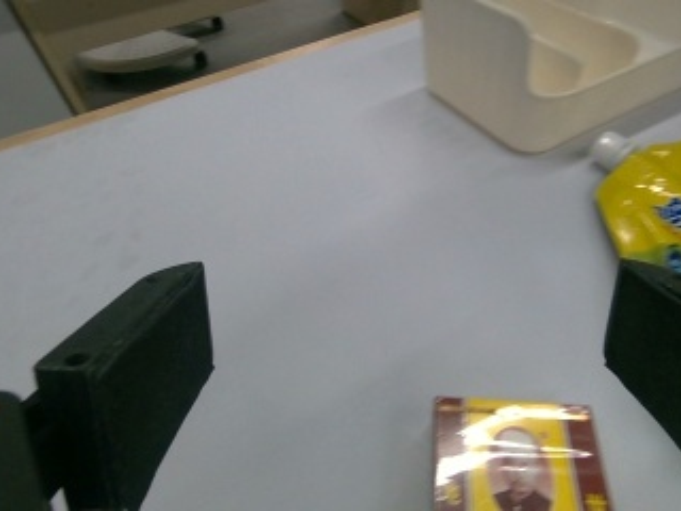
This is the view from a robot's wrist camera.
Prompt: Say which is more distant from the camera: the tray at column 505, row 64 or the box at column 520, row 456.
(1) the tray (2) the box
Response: 1

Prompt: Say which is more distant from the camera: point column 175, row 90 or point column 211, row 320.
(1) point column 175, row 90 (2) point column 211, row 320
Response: 1

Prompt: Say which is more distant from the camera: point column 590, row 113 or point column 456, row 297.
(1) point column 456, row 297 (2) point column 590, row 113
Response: 2

